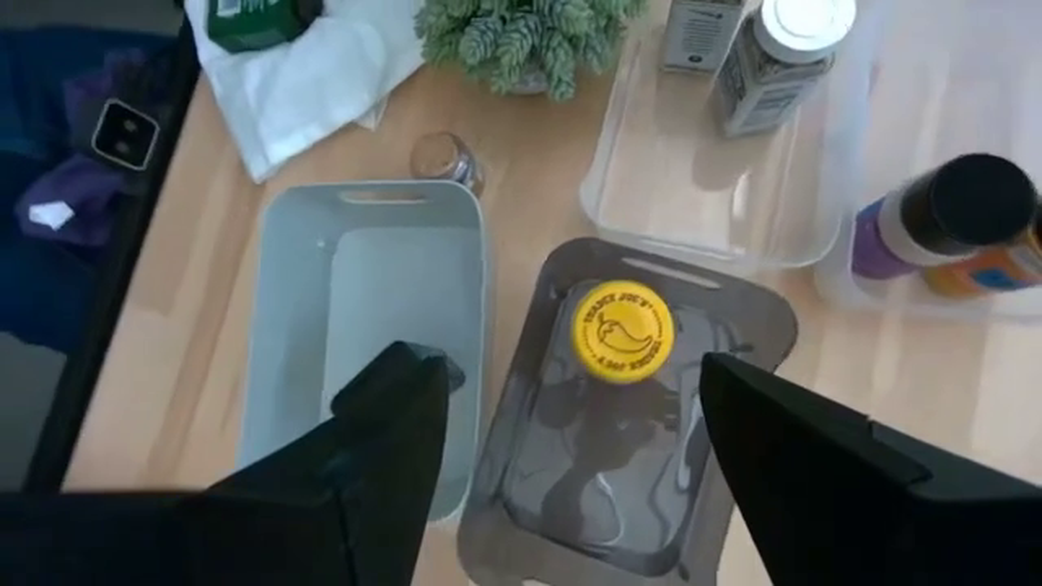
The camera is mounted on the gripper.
If a horizontal line swept down the image from its top edge, which would it touch first, the yellow-capped jar at column 624, row 332 or the small jar at column 443, row 160?
the small jar

Which would survive longer if the image were gradually cropped from the right: the small jar at column 443, row 160 or the yellow-capped jar at column 624, row 332?
the small jar

Someone named the side of the small jar at column 443, row 160 that the yellow-capped jar at column 624, row 332 is on and got it right. Which side did they name, right or left?
right

